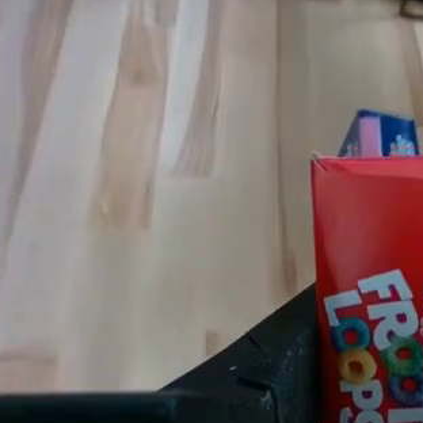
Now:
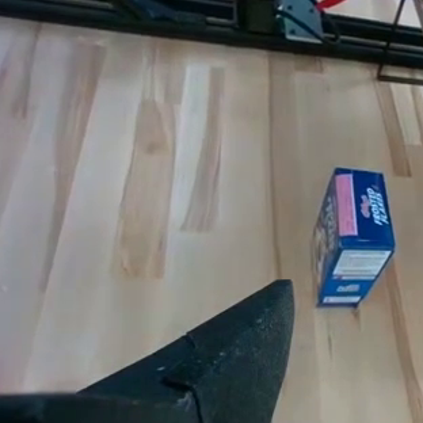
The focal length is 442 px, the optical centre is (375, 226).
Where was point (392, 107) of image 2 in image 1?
[415, 49]
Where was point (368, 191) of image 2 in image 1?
[397, 139]
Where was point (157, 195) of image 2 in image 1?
[145, 133]
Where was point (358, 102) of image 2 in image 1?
[377, 40]
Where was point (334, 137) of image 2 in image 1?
[349, 78]
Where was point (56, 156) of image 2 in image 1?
[24, 79]
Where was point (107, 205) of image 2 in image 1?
[86, 141]
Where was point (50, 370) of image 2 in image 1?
[15, 331]
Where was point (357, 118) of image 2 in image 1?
[376, 58]
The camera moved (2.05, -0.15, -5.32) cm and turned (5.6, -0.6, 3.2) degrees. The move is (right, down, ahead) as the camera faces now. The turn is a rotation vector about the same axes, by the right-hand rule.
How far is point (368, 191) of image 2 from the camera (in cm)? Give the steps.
In image 1: (397, 139)
Lens distortion: small
Corrected for the turn = (397, 139) rotated by (-5.6, 0.6, -3.2) degrees = (398, 182)
Disparity in x = 398 - 368 = 30 px
Pixels from centre = 398 - 375 = 23 px
Depth = (focal length * move right - pixels from centre * move ahead) / disparity = (442 * 2.05 - 23 * (-5.32)) / 30 = (906.1 - (-122.36)) / 30 = 1028.46 / 30 = 34.3 cm
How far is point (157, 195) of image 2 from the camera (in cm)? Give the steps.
In image 1: (145, 133)
Lens distortion: small
Corrected for the turn = (145, 133) rotated by (-5.6, 0.6, -3.2) degrees = (150, 190)
Disparity in x = 150 - 157 = -7 px, too small to triangulate
Depth by eye: about 43.0 cm
